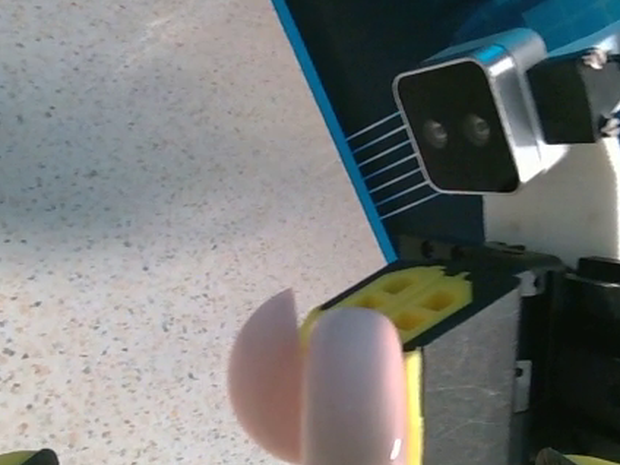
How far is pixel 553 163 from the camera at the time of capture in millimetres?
169

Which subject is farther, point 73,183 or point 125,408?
point 73,183

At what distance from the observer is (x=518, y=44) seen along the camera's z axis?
0.16 metres

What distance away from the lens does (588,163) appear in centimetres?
16.8

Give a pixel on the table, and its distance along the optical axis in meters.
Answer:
(41, 145), 0.298 meters

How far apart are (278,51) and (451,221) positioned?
0.28m

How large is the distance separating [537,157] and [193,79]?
0.35 meters

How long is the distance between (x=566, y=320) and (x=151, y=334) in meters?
0.22

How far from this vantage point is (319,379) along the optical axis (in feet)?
0.37

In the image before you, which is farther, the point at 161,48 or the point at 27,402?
the point at 161,48

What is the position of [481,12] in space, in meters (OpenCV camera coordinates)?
(0.192, -0.245, 0.661)

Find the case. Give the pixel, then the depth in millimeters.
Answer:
(356, 421), 110 millimeters

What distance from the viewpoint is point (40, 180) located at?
0.944 feet

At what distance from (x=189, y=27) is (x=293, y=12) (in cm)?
29.3

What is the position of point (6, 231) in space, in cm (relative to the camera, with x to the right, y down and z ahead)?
(-14.1, 0.0, 25.9)

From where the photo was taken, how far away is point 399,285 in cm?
17.7

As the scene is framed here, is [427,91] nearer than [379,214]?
Yes

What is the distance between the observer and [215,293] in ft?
1.23

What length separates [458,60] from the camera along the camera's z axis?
6.45 inches
